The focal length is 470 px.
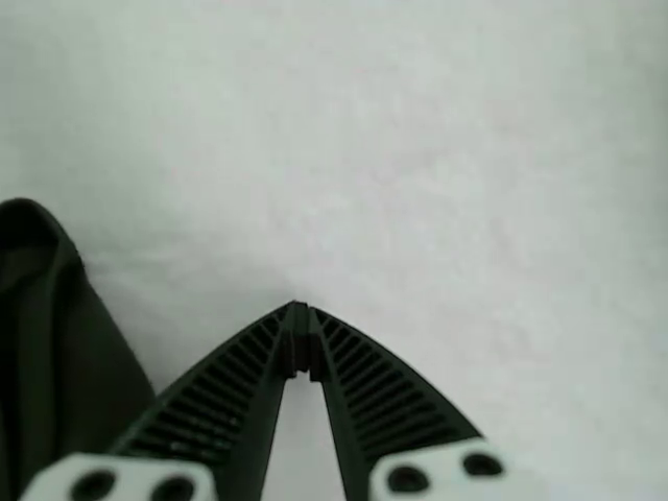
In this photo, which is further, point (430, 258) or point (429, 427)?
point (430, 258)

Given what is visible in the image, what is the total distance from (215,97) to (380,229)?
6.2 cm

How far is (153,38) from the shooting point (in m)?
0.138

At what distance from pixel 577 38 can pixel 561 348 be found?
3.43 inches

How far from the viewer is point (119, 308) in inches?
6.01

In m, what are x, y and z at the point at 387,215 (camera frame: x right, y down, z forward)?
(0.016, -0.011, 0.140)

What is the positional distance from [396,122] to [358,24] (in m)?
0.029

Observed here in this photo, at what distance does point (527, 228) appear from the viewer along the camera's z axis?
13.7 cm

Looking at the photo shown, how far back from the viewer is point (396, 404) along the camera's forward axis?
0.090m

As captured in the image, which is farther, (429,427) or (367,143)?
(367,143)

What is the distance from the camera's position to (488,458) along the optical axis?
0.258 ft

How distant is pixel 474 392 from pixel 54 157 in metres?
0.148

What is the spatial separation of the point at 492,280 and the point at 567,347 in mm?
30

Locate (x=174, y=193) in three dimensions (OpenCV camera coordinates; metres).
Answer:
(-0.048, -0.018, 0.144)

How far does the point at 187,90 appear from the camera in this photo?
0.139m

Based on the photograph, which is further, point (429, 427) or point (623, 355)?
point (623, 355)

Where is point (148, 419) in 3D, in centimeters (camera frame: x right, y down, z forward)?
(-3.3, 3.0, 8.6)

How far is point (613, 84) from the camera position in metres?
0.128

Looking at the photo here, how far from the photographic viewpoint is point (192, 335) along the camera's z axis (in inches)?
5.98

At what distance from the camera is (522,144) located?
0.133 metres
